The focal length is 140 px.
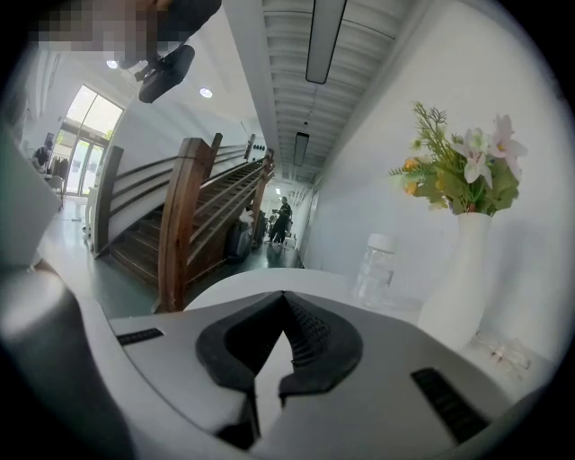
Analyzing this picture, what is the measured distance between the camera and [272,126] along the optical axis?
2031mm

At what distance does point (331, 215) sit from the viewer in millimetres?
1723

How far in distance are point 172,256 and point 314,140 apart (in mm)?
2888

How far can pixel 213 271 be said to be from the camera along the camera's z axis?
1.650m

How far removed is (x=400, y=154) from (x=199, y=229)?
1.593m

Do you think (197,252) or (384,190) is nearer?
(384,190)

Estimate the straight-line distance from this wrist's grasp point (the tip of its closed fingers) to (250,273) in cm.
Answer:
20.9

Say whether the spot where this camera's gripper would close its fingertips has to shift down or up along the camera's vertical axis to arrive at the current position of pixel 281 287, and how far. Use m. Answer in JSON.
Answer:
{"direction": "down", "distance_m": 0.072}

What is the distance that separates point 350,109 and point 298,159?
147.4cm

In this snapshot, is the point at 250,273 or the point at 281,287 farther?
the point at 250,273

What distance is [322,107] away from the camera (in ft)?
5.094

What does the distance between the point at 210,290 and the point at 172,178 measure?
0.922 meters

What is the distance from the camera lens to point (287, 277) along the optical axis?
1.061 ft

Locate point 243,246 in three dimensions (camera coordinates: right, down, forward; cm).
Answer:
(-72.5, 34.6, 226.6)

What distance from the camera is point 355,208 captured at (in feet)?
3.531

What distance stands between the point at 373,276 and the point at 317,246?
1879 millimetres

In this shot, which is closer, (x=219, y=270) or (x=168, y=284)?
(x=168, y=284)

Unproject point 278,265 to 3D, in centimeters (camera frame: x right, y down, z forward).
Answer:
(-13.7, 75.0, 255.1)

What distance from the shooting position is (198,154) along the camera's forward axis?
74.0 cm

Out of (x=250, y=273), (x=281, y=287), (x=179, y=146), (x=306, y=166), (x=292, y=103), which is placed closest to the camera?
(x=281, y=287)

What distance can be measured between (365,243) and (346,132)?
5.806 feet

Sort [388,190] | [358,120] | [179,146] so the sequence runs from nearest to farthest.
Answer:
1. [388,190]
2. [358,120]
3. [179,146]

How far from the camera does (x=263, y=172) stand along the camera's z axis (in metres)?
2.747

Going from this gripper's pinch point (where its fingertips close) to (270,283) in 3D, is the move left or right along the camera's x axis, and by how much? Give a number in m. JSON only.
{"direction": "left", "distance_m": 0.025}

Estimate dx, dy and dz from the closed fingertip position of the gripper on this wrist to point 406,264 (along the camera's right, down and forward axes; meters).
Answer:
(0.512, 0.107, 0.343)

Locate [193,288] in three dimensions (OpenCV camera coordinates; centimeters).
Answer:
(-97.5, 65.9, 120.1)

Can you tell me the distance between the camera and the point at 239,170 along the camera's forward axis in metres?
1.643
